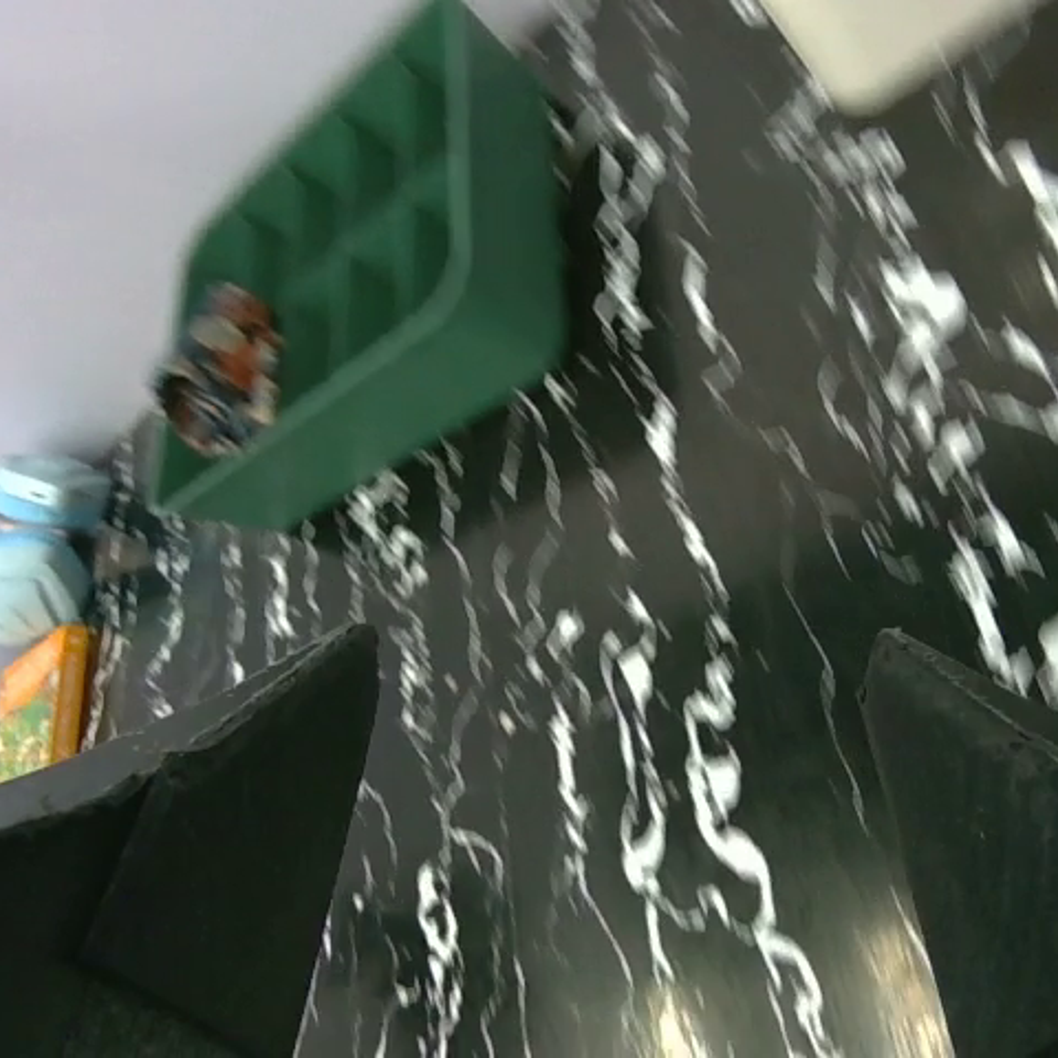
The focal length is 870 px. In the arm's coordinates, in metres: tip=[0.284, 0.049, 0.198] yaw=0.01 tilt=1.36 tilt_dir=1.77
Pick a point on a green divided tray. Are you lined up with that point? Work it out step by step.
Green divided tray: at (395, 236)
Where the gripper would land, going straight down: (978, 770)
Offset right in the image ≈ -0.254 m
Offset up in the image ≈ 0.322 m
Image right, in the arm's axes = (cos(yaw), sin(yaw)) = (cos(0.01), sin(0.01)) = (1.000, 0.010)
Image up, in the arm's axes = (-sin(yaw), cos(yaw)) = (-0.010, 1.000)
Move = offset right × image right + offset up × image up = -0.254 × (1.000, 0.010) + 0.322 × (-0.010, 1.000) = (-0.257, 0.319) m
Target = tip + move = (0.284, 0.049) + (-0.257, 0.319) = (0.027, 0.368) m
Distance to move = √((-0.257)² + 0.319²) = 0.410 m
Lined up (within 0.02 m)? 0.410 ≥ 0.02, so no
